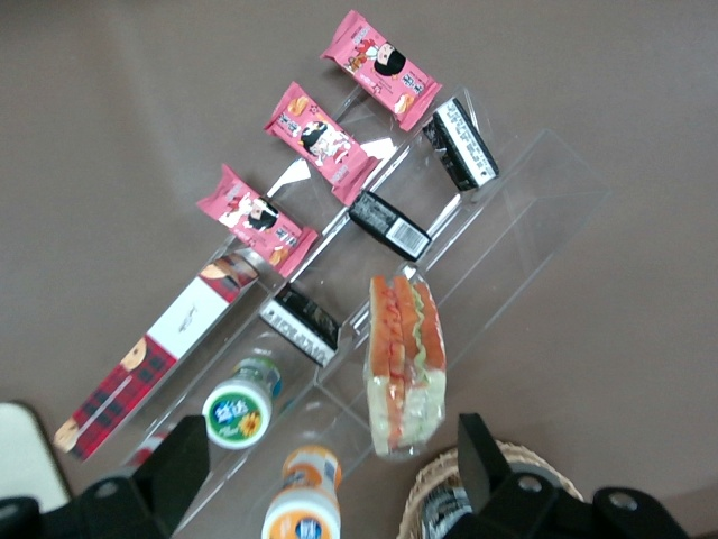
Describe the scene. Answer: A clear plastic tiered tray sits on a plain grey-brown surface, holding pink snack packets, small black packages and two bottles with white caps. A wrapped sandwich and a long red plaid box are there too. Black gripper parts and a bit of a woven basket show along the bottom edge.
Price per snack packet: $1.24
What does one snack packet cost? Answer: One snack packet costs $1.24.
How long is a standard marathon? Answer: A standard marathon is about 42.2 kilometres long.
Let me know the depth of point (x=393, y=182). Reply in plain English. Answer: About 50.0 cm from the camera.
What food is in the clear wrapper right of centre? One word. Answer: Sandwich
